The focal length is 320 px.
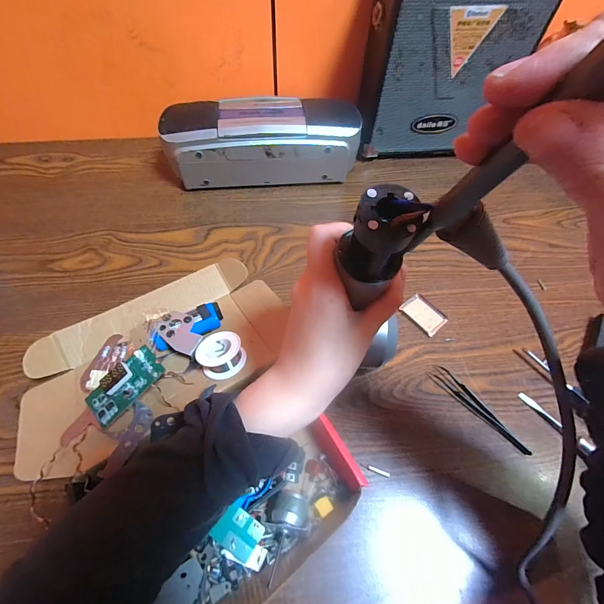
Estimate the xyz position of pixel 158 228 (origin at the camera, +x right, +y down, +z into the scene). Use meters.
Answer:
(-0.199, -0.102, 0.451)

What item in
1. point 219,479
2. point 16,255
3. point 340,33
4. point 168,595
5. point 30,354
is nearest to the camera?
point 219,479

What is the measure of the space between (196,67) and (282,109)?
153 mm

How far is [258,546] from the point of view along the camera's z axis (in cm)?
26.4

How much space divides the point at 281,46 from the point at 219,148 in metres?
0.19

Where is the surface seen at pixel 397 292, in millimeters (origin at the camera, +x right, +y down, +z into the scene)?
(62, -6, 209)

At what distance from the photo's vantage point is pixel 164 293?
1.263 feet

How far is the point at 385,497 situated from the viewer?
11.53 inches

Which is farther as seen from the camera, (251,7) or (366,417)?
(251,7)

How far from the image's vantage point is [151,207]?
47.2 centimetres

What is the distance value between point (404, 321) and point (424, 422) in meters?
0.12

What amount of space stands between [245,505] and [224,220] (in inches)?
13.85

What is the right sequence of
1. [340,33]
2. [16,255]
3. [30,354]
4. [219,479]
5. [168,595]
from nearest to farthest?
[219,479]
[168,595]
[30,354]
[16,255]
[340,33]

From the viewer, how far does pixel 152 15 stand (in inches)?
16.73

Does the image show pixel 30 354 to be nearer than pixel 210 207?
Yes

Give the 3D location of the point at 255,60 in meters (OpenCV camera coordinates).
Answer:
(-0.069, -0.361, 0.484)

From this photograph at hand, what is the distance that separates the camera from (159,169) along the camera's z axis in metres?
0.51

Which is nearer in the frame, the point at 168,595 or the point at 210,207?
the point at 168,595

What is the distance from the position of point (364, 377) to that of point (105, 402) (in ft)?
0.81

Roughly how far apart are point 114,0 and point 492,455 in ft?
2.22

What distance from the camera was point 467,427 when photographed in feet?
1.07

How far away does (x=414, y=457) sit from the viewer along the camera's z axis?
1.031 ft

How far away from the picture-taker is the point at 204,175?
46.9 cm
